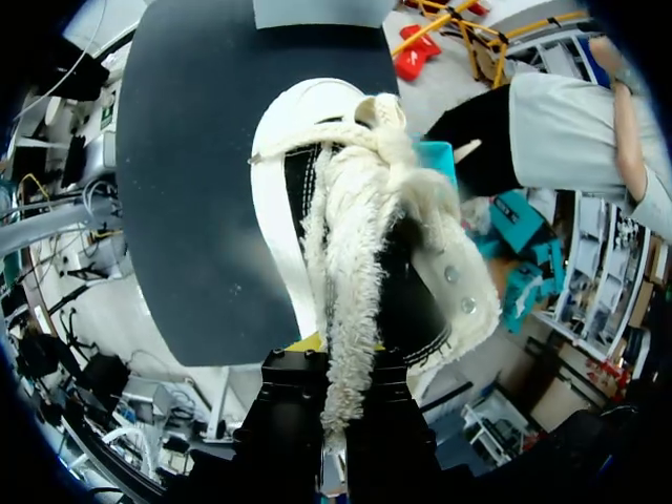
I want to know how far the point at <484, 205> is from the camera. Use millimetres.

Around 1230 mm

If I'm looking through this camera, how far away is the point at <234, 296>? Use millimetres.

Around 441 mm

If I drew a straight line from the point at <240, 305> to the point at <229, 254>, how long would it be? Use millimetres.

Around 117 mm

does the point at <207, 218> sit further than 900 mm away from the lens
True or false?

False

